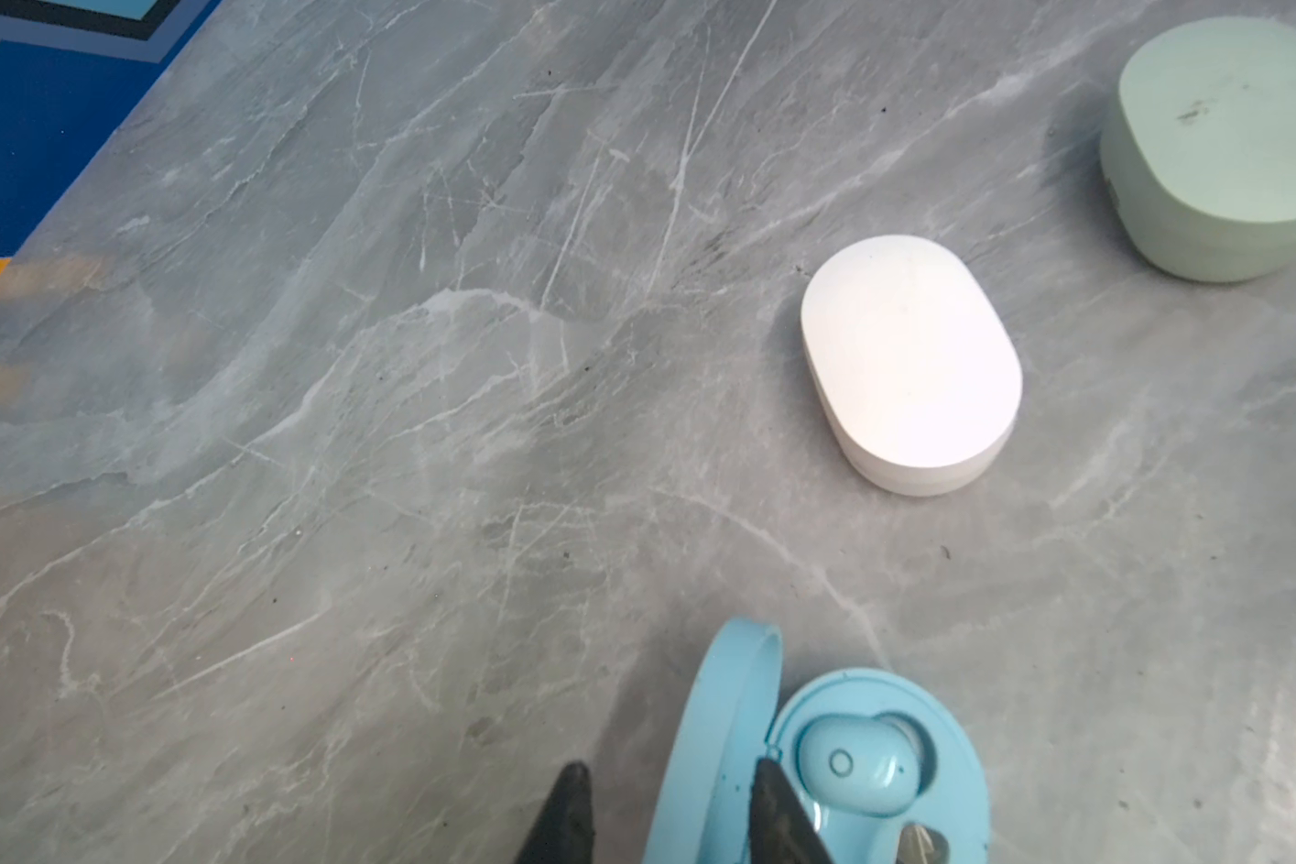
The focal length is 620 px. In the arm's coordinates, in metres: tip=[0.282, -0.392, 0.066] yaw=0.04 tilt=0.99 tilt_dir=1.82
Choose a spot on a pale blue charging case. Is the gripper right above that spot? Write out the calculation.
Pale blue charging case: at (944, 856)
Going straight down, the gripper lands at: (664, 799)
Gap right in the image: about 0.041 m
Gap up in the image: about -0.009 m
Image right, in the arm's axes = (cos(yaw), sin(yaw)) = (cos(0.04), sin(0.04)) = (0.999, 0.040)
Image up, in the arm's axes = (-sin(yaw), cos(yaw)) = (-0.040, 0.999)
Move = gap right * image right + gap up * image up = 0.041 * (0.999, 0.040) + (-0.009) * (-0.040, 0.999) = (0.041, -0.007) m
New position = tip + move = (0.282, -0.392) + (0.041, -0.007) = (0.323, -0.399) m
Distance to move = sqrt(0.041^2 + (-0.007)^2) = 0.042 m
Lined up (within 0.02 m)? 0.042 >= 0.02, so no
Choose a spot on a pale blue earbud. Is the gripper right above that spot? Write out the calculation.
Pale blue earbud: at (854, 762)
Going straight down, the gripper lands at: (664, 799)
Gap right in the image: about 0.028 m
Gap up in the image: about 0.005 m
Image right, in the arm's axes = (cos(yaw), sin(yaw)) = (cos(0.04), sin(0.04)) = (0.999, 0.040)
Image up, in the arm's axes = (-sin(yaw), cos(yaw)) = (-0.040, 0.999)
Move = gap right * image right + gap up * image up = 0.028 * (0.999, 0.040) + 0.005 * (-0.040, 0.999) = (0.028, 0.006) m
New position = tip + move = (0.282, -0.392) + (0.028, 0.006) = (0.310, -0.386) m
Distance to move = sqrt(0.028^2 + 0.006^2) = 0.029 m
Lined up (within 0.02 m)? 0.029 >= 0.02, so no
